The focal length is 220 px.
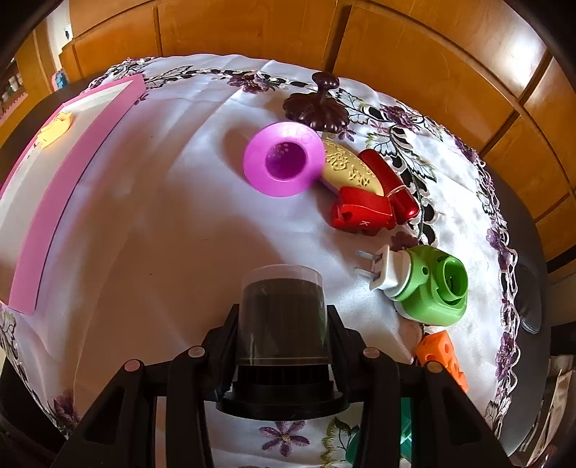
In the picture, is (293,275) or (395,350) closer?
(293,275)

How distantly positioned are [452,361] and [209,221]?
0.632 feet

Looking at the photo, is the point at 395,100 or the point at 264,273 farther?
the point at 395,100

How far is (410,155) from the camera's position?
21.0cm

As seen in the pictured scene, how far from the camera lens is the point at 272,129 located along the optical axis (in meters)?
0.12

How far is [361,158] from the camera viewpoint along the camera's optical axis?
0.17 metres

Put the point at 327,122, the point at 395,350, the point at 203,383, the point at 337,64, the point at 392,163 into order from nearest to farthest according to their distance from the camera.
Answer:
the point at 203,383, the point at 395,350, the point at 327,122, the point at 392,163, the point at 337,64

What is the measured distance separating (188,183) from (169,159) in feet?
0.12

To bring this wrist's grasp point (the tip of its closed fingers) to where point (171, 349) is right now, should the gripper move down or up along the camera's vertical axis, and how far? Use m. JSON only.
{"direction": "down", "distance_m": 0.020}

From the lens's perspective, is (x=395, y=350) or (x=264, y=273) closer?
(x=264, y=273)

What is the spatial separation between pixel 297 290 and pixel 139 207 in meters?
0.13

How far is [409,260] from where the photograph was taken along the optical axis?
0.12 metres

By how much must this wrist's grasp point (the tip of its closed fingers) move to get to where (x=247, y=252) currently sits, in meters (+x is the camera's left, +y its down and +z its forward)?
(0.024, -0.036, 0.009)

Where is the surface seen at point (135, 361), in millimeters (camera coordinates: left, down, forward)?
(58, 43, 65)

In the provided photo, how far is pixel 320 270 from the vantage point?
14.1 cm

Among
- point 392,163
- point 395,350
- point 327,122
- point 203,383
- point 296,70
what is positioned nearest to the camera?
point 203,383

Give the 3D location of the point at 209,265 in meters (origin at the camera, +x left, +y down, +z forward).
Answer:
(0.045, 0.009, 0.131)

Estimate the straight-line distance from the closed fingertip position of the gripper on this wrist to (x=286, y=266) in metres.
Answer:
0.04

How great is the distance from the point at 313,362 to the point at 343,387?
0.053ft

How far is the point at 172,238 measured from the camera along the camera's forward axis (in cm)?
13.4

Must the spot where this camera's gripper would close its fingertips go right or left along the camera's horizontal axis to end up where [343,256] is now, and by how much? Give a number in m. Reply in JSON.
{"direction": "right", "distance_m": 0.040}

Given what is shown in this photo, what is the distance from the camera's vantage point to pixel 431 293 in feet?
0.35

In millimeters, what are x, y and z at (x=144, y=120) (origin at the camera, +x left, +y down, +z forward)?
(152, -144, 175)

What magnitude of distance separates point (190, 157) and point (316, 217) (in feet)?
0.38

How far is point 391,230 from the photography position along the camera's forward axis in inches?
6.42

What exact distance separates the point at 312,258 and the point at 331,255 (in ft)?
0.04

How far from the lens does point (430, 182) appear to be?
19.8 cm
